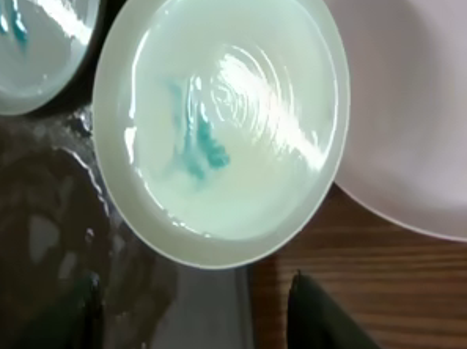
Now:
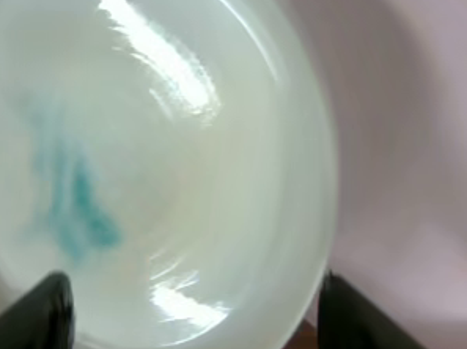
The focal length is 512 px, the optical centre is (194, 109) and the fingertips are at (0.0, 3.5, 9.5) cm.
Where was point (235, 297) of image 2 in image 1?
[305, 187]
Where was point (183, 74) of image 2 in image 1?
[264, 49]
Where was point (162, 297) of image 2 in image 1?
[256, 196]
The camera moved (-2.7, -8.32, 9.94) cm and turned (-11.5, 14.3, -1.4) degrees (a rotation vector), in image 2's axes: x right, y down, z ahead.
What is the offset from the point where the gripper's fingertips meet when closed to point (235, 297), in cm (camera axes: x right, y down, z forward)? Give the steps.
Same point in image 1: (305, 187)
Lens distortion: small
Without the rotation = (305, 187) rotated by (11.5, -14.3, 1.4) degrees = (174, 84)
Parallax in y = 84 - 297 = -213 px
Pixels from centre = 84 - 109 = -25 px
Depth = (focal length * move down - pixels from centre * move ahead) / parallax = (512 * (-8.32) - (-25) * 9.94) / (-213) = (-4259.84 - (-248.5)) / (-213) = -4011.34 / (-213) = 18.8 cm
Right of the camera = (x - centre x) * depth / focal length = (235 - 194) * 18.8 / 512 = 1.5 cm
Down from the camera = (y - centre y) * depth / focal length = (297 - 109) * 18.8 / 512 = 6.9 cm
Offset = (right, down, depth) - fingertips = (1.5, 6.9, 18.8) - (0.0, 3.5, 9.5) = (1.5, 3.4, 9.3) cm
Would the fingertips close on that exact spot? no
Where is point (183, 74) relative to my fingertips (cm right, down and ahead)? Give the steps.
Same point in image 1: (264, 49)
Lens distortion: small
Without the rotation = (264, 49) rotated by (11.5, -14.3, 1.4) degrees = (138, -59)
Parallax in y = -59 - 74 = -133 px
Pixels from centre = -59 - 109 = -168 px
Depth = (focal length * move down - pixels from centre * move ahead) / parallax = (512 * (-8.32) - (-168) * 9.94) / (-133) = (-4259.84 - (-1669.92)) / (-133) = -2589.92 / (-133) = 19.5 cm
Right of the camera = (x - centre x) * depth / focal length = (183 - 194) * 19.5 / 512 = -0.4 cm
Down from the camera = (y - centre y) * depth / focal length = (74 - 109) * 19.5 / 512 = -1.3 cm
Offset = (right, down, depth) - fingertips = (-0.4, -1.3, 19.5) - (0.0, 3.5, 9.5) = (-0.4, -4.8, 10.0) cm
Would the fingertips close on that exact spot? no
